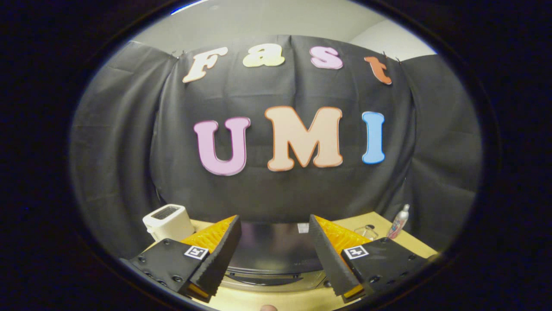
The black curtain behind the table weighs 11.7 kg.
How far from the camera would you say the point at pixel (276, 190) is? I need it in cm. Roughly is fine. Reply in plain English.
About 65 centimetres from the camera.
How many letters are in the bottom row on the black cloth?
Three letters
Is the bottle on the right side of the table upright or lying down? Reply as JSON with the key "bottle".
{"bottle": "upright"}
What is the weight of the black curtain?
11.7 kg
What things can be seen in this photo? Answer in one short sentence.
Colourful letters on a black curtain, a table with a white boxy object and a bottle on it, and two gripper fingers with black-and-white markers.
